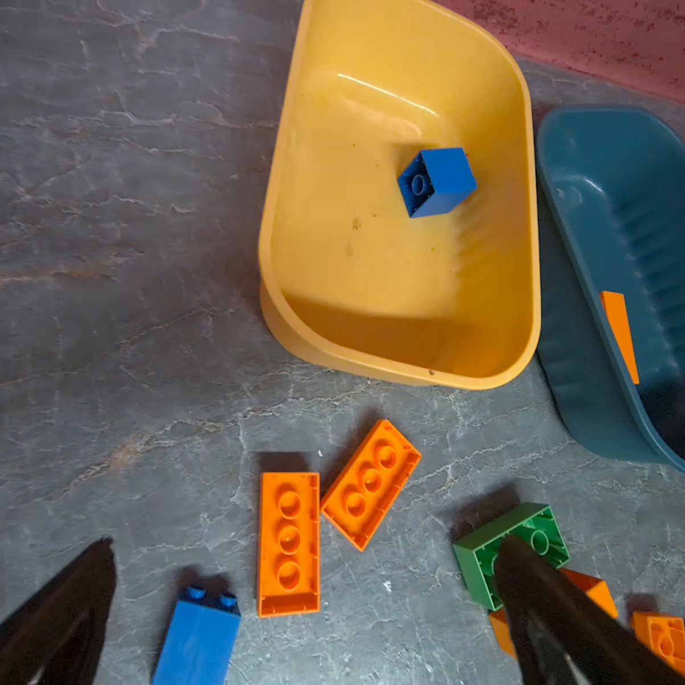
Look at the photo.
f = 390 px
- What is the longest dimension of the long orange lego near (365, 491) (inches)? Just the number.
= 2.5
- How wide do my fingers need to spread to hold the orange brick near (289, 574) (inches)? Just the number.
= 1.3
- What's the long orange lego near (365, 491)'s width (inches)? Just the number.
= 1.4
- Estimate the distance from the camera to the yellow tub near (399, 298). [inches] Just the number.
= 10.7
